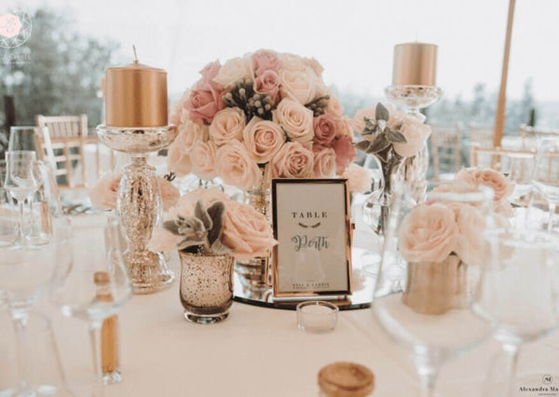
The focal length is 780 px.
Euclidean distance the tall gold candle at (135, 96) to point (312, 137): 0.259 m.
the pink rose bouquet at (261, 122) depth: 1.098 m.
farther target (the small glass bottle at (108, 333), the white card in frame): The white card in frame.
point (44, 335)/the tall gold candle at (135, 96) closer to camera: Point (44, 335).
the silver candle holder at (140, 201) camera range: 1.132 m.
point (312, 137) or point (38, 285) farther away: Point (312, 137).
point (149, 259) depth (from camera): 1.147 m.
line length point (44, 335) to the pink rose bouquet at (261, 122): 0.414 m.
